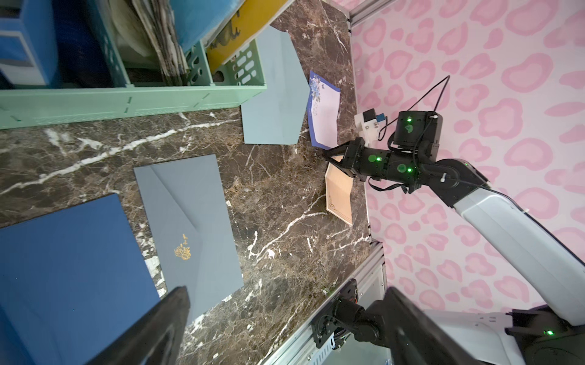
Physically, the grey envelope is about 22.0 centimeters in length.
